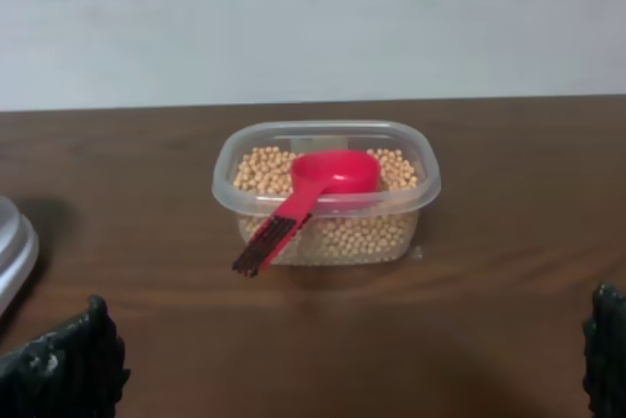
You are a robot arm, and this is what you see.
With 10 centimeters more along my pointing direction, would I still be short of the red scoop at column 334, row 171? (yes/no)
Yes.

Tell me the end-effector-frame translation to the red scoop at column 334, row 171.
Left: 0.8 centimeters, down: 6.2 centimeters, forward: 22.9 centimeters.

